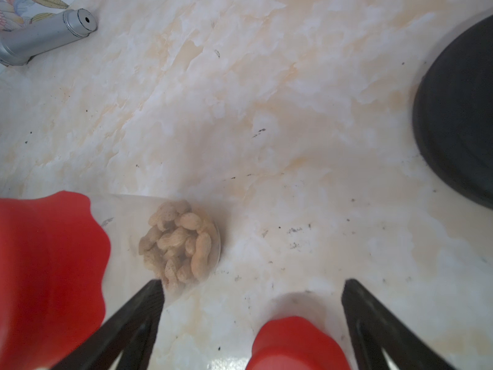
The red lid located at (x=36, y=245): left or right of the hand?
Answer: left
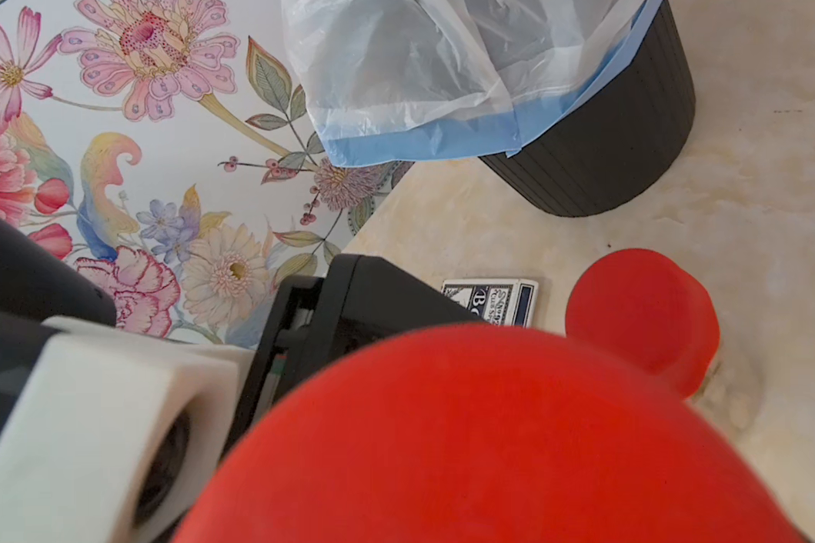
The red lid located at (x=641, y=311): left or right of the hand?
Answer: right
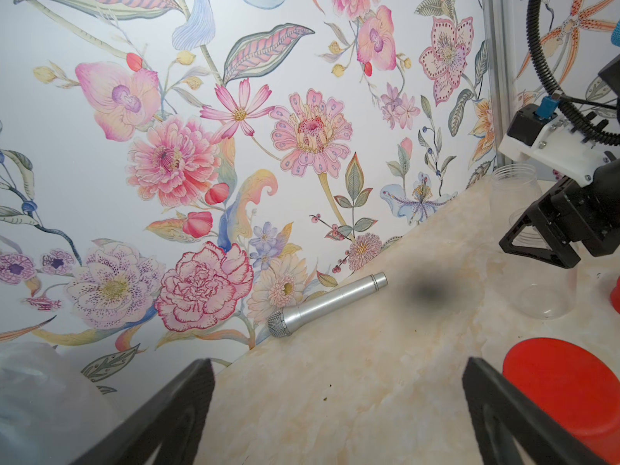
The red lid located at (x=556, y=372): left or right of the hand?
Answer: right
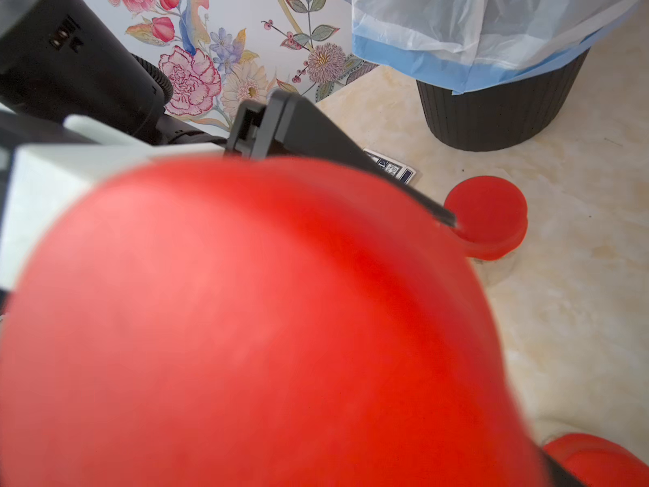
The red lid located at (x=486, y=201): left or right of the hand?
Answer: right
